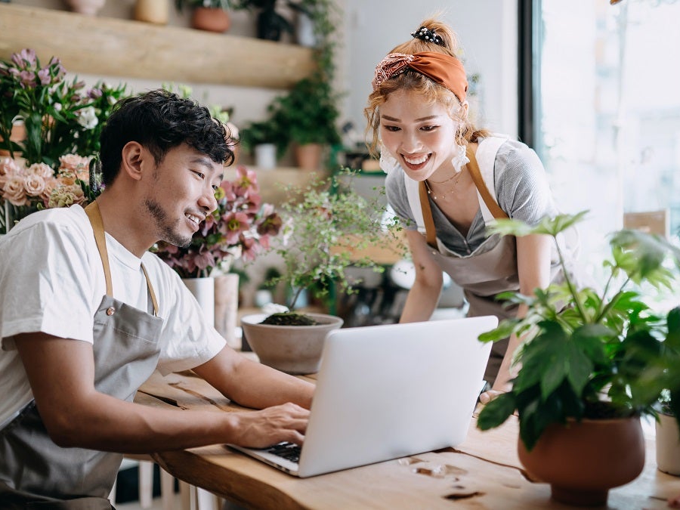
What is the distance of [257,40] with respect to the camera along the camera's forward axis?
480 cm

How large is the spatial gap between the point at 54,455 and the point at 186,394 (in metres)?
0.38

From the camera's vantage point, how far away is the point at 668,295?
10.1 ft

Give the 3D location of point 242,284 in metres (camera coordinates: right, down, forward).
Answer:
(-0.61, 0.18, 4.85)

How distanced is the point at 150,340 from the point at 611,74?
3008mm

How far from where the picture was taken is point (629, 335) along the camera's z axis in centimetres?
108

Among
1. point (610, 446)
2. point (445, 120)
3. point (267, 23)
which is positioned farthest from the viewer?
point (267, 23)

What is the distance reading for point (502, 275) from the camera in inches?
78.4

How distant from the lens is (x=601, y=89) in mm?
3807

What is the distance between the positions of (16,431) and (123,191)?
490 mm

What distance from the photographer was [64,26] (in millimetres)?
3959

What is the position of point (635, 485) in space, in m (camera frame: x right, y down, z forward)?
(0.44, 0.34, 1.15)

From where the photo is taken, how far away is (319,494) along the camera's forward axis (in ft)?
3.60

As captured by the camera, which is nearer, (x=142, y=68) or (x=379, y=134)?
(x=379, y=134)

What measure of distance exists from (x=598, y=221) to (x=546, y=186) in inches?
81.8

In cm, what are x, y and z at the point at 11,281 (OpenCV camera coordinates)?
(-55, 4, 130)

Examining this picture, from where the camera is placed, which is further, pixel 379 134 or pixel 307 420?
pixel 379 134

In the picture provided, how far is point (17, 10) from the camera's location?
3.79m

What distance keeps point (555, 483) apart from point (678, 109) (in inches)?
111

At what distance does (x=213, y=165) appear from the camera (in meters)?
1.61

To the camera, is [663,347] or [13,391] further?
[13,391]

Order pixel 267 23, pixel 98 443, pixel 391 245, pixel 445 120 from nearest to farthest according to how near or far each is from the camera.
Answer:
pixel 98 443 < pixel 445 120 < pixel 391 245 < pixel 267 23

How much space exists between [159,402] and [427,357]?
2.35ft
